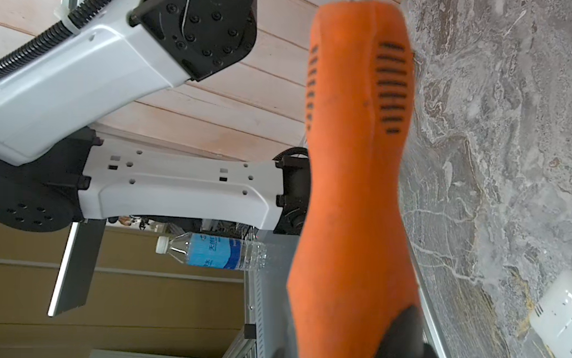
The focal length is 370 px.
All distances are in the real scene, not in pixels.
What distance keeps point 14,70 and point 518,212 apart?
406 mm

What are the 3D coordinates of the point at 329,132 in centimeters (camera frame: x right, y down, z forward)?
(0.9, -0.8, 7.0)

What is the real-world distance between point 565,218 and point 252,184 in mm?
298

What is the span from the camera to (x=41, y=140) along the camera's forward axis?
327 mm

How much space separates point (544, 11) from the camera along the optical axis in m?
0.303

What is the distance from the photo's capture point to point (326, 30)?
6.9 centimetres

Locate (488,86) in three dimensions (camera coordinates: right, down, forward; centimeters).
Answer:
(21.1, -9.0, 35.2)

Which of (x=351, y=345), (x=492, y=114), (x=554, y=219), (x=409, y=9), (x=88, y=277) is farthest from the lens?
(x=88, y=277)

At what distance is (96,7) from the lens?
270 millimetres

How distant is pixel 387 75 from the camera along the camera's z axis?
2.65 inches

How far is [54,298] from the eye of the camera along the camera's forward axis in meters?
0.830

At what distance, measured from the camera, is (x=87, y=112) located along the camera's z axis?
30.4 centimetres

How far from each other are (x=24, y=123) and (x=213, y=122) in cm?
47.0

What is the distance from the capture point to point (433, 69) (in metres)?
0.440

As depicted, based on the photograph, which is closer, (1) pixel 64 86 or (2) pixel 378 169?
(2) pixel 378 169

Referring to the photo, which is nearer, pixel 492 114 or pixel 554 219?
pixel 554 219

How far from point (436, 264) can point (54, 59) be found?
370mm

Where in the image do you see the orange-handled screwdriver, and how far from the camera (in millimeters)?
[356, 173], 69 millimeters
